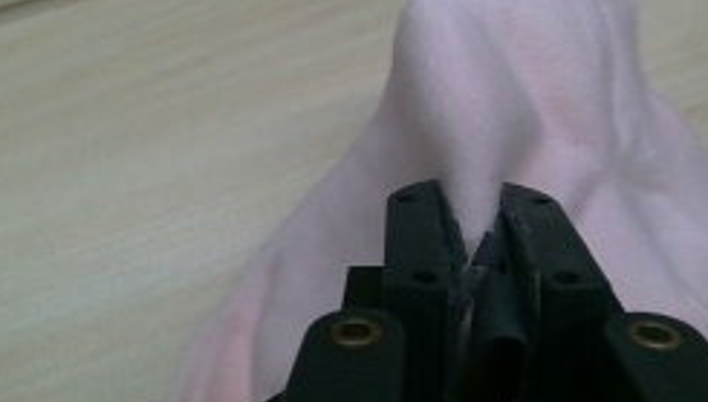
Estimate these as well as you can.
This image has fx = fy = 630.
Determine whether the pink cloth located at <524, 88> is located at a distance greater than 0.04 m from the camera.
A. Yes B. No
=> A
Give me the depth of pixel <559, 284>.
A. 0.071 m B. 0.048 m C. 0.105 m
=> A
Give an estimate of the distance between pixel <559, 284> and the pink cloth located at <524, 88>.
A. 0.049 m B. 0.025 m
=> A
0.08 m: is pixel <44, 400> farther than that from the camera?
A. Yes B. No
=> A
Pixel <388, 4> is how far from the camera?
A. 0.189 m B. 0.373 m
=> A
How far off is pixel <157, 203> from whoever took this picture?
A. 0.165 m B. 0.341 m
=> A
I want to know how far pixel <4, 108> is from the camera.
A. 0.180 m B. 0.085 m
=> A
